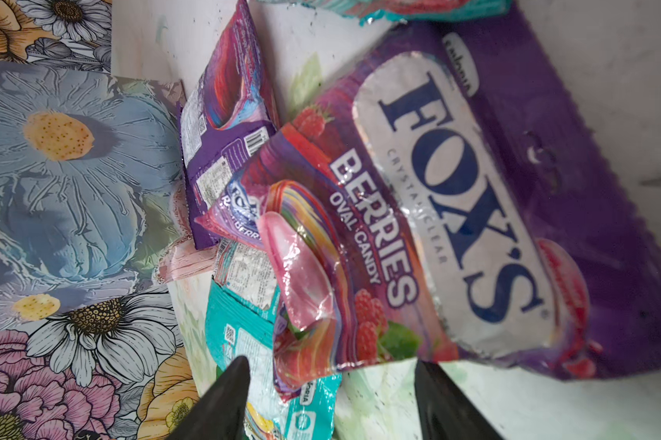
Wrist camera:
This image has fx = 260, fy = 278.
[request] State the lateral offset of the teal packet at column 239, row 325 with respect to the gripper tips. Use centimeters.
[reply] left: 6.5 cm
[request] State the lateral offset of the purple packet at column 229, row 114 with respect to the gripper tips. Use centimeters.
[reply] left: 6.5 cm
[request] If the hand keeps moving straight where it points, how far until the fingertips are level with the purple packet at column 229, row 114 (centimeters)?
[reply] 12.2 cm
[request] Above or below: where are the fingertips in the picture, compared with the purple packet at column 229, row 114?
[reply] below
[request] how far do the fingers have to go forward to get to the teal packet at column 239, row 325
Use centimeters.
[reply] 7.8 cm
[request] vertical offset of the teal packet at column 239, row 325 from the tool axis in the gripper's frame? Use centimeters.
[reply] down: 6.2 cm
